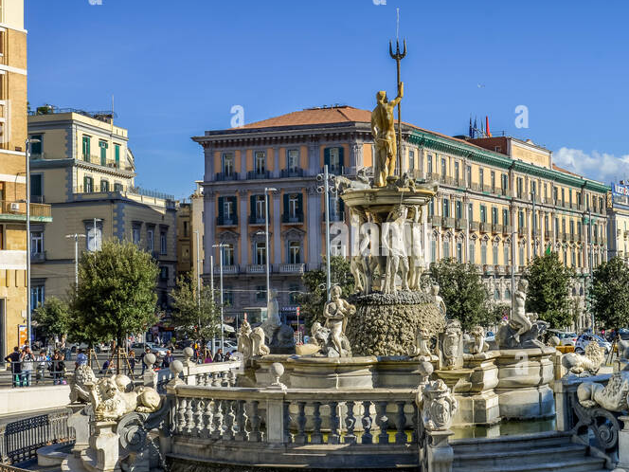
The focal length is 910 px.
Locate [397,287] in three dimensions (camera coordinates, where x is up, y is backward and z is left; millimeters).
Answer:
(-1068, -18660, -1717)

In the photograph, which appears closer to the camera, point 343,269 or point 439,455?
point 439,455

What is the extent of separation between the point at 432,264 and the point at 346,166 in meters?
15.3

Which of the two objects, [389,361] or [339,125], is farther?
[339,125]

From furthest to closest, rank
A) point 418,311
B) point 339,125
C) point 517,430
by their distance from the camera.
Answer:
point 339,125 → point 418,311 → point 517,430

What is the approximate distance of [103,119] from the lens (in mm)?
77550

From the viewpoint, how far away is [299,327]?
49306 millimetres

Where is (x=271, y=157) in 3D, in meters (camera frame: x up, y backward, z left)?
(5.78, -68.26, 3.15)

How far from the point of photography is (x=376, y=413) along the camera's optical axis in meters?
13.2

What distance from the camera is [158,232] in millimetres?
77474

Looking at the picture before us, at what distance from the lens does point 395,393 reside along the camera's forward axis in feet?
42.4

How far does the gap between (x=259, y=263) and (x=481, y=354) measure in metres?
52.1

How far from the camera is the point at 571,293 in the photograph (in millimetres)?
72026

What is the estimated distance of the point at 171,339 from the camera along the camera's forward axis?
61136 millimetres

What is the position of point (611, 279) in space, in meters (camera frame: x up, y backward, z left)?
(-2.80, -58.20, -19.45)

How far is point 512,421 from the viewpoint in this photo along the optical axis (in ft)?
53.0

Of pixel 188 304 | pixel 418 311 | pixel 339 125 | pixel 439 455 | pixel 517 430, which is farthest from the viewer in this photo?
pixel 339 125

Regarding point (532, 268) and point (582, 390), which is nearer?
point (582, 390)

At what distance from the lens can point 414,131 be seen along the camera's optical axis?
67.4 metres

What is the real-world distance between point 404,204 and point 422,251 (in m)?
1.46

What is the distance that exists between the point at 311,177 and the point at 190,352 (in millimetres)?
22498

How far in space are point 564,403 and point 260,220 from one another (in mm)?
54571

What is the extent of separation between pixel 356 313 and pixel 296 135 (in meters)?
49.8
